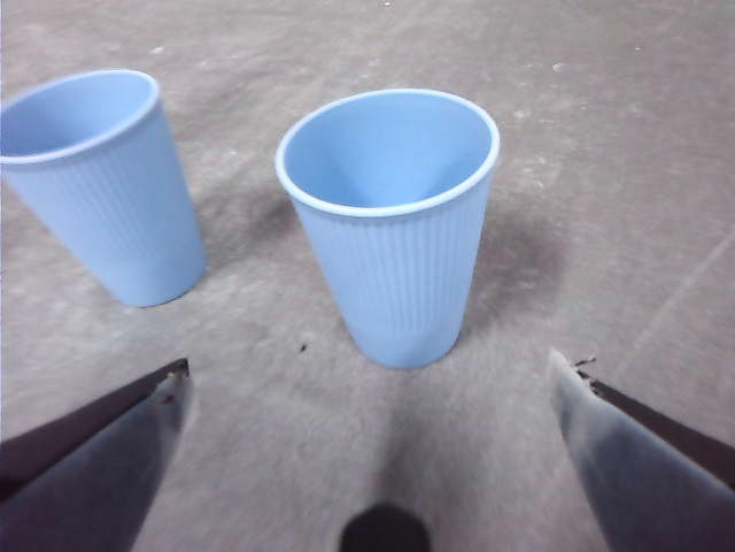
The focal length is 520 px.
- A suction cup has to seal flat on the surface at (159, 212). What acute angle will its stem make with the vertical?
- roughly 85°
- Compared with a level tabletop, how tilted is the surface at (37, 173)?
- roughly 84°
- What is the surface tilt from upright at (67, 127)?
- roughly 13°
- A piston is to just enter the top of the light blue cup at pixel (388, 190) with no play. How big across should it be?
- roughly 7.6 cm
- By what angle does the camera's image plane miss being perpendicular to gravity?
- roughly 44°
